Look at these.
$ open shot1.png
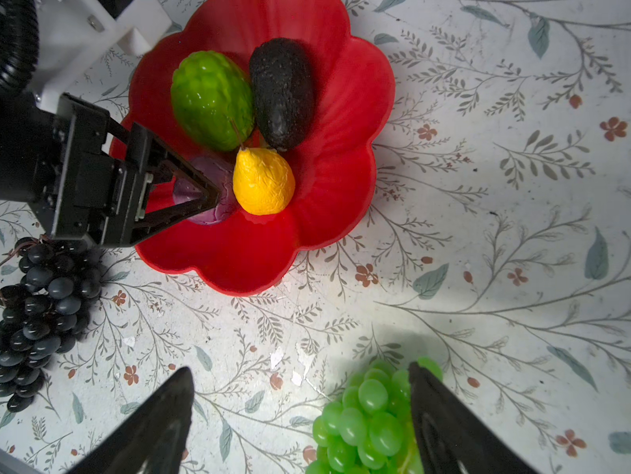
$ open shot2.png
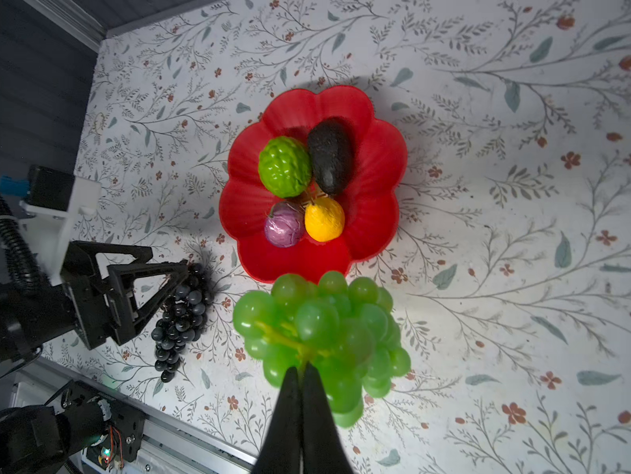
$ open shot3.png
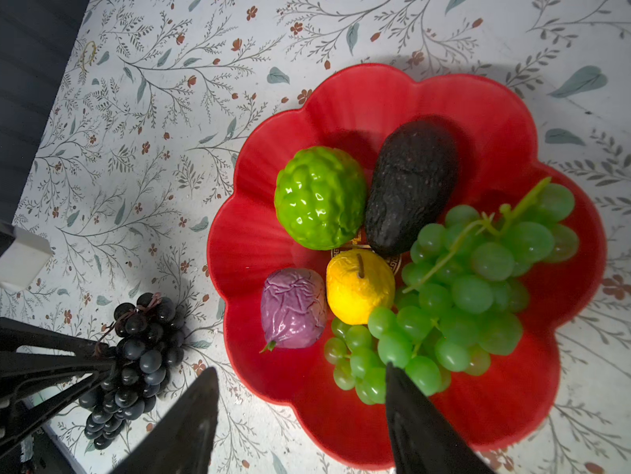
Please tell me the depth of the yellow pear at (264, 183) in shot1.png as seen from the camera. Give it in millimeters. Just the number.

203

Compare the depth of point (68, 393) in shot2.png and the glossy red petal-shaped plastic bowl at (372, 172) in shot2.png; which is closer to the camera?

glossy red petal-shaped plastic bowl at (372, 172) in shot2.png

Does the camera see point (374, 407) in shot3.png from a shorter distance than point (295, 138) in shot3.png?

Yep

